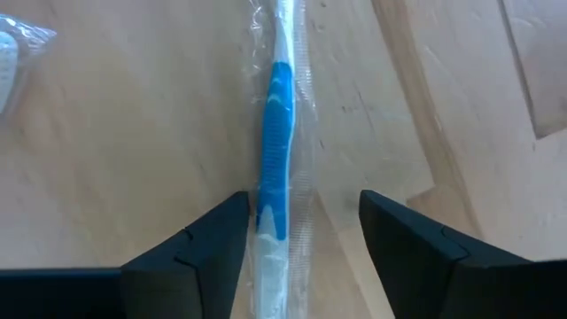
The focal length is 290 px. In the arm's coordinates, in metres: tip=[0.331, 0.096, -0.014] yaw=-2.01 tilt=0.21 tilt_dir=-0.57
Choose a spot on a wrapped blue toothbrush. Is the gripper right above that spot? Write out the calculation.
Wrapped blue toothbrush: pixel (275, 159)
Spot straight below the gripper: (309, 205)
Offset right in the image ≈ -0.013 m
Offset up in the image ≈ 0.019 m
Image right, in the arm's axes = (cos(yaw), sin(yaw)) = (cos(-2.01), sin(-2.01)) = (-0.425, -0.905)
Image up, in the arm's axes = (-sin(yaw), cos(yaw)) = (0.905, -0.425)
Move = offset right × image right + offset up × image up = -0.013 × (-0.425, -0.905) + 0.019 × (0.905, -0.425) = (0.023, 0.004) m
Target = tip + move = (0.331, 0.096) + (0.023, 0.004) = (0.354, 0.100) m
Distance to move = √(0.023² + 0.004²) = 0.023 m
Lined up (within 0.02 m)? 0.023 ≥ 0.02, so no
